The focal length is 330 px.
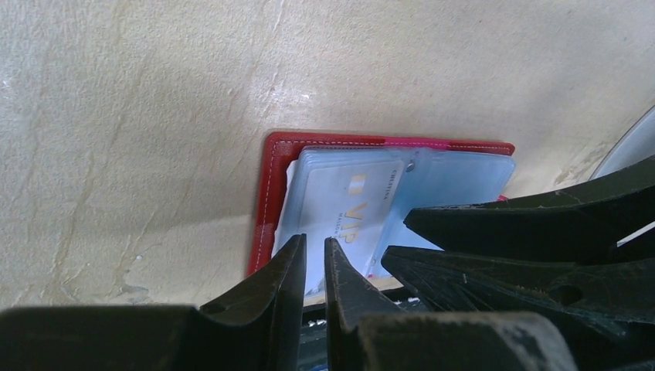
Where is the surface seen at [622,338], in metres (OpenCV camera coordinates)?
(0.091, 0.047, 0.103)

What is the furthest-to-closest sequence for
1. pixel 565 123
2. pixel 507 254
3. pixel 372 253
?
1. pixel 565 123
2. pixel 372 253
3. pixel 507 254

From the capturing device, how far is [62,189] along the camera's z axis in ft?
0.374

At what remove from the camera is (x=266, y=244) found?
0.166 metres

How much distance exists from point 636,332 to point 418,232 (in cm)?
9.9

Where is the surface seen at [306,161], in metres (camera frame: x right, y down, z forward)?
(-0.011, -0.011, 0.140)

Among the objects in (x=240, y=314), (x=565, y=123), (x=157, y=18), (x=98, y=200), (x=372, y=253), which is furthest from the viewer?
(x=565, y=123)

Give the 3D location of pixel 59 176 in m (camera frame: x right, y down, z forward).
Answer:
(-0.093, -0.004, 0.111)

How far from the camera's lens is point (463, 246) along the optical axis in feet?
0.571

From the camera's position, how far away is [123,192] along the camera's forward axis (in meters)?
0.124

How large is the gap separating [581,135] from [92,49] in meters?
0.302

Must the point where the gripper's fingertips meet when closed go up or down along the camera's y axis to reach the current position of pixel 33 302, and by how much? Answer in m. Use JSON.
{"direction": "down", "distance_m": 0.022}

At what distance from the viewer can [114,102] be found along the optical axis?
10.6 cm

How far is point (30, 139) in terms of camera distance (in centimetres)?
10.2

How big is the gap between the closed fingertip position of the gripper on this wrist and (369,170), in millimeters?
43

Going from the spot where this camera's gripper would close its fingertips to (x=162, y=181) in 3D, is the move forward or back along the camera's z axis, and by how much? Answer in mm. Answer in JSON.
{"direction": "back", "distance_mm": 20}

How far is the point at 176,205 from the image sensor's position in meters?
0.136

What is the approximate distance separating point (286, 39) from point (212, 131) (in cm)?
4.3

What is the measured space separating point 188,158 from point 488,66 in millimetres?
150

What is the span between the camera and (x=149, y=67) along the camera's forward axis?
0.105 meters

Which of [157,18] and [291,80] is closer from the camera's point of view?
[157,18]

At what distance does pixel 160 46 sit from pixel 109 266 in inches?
3.70

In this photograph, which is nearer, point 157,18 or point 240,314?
point 240,314

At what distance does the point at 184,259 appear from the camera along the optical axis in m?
0.154

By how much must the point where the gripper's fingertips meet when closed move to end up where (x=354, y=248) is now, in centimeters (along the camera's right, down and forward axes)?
(2.0, 1.0, 3.9)

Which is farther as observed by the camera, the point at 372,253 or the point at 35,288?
the point at 372,253

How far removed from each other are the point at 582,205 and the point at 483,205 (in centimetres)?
4.0
